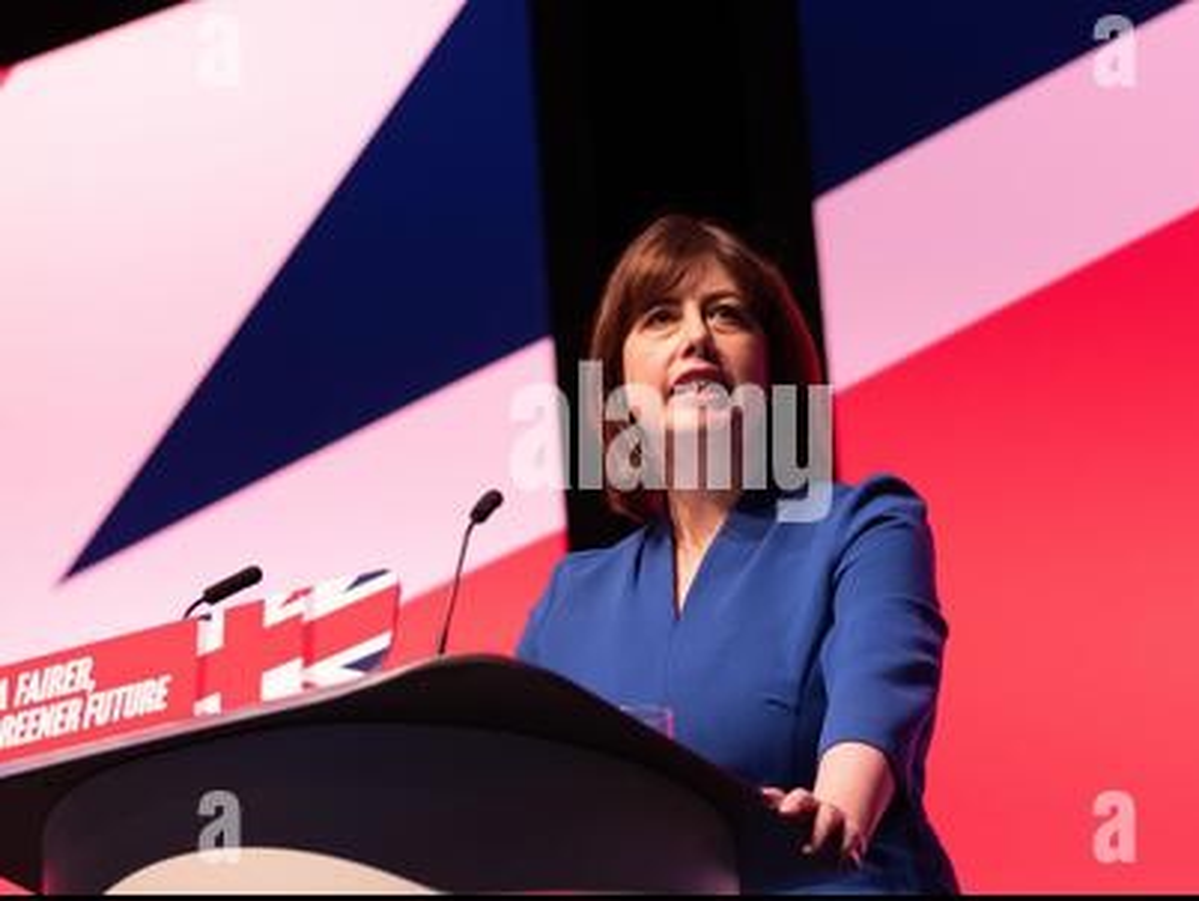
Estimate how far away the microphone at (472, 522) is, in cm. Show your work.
Opposite edges: (498, 488), (435, 655)
True size parallel to the image plane: about 15.9 cm
Size in the image = sqrt((498 - 435)^2 + (655 - 488)^2) = 178 px
Focal length: about 6150 px
Distance = focal length * true size / size in the image = 6150 * 15.9 / 178 = 549.4 cm
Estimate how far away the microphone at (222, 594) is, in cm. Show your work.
Opposite edges: (181, 615), (262, 568)
True size parallel to the image plane: about 8.3 cm
Size in the image = sqrt((262 - 181)^2 + (615 - 568)^2) = 94 px
Distance = focal length * true size / size in the image = 6150 * 8.3 / 94 = 543.0 cm
